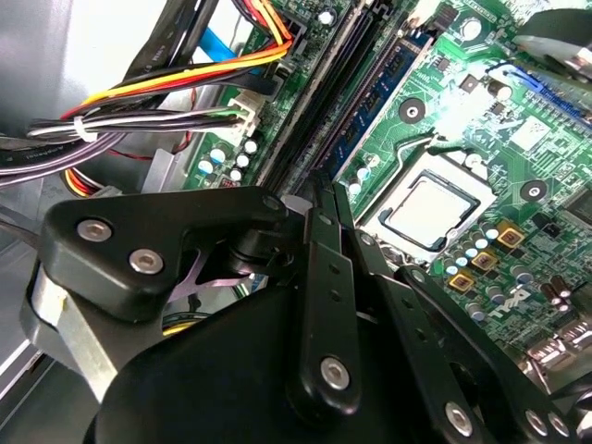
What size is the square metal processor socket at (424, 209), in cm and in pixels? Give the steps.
Actual span: about 5.4 cm
Edge pixels: (392, 245), (462, 168)
Span in pixels = sqrt((462 - 392)^2 + (245 - 168)^2) = 104 px
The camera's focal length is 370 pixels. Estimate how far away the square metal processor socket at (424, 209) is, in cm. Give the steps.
Distance from the camera = focal length * actual span / span in pixels = 370 * 5.4 / 104 = 19.2 cm
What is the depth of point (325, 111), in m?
0.169
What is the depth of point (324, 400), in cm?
6.1
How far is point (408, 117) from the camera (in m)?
0.170
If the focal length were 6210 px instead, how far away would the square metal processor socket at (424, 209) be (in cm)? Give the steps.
Distance from the camera = focal length * actual span / span in pixels = 6210 * 5.4 / 104 = 322.4 cm
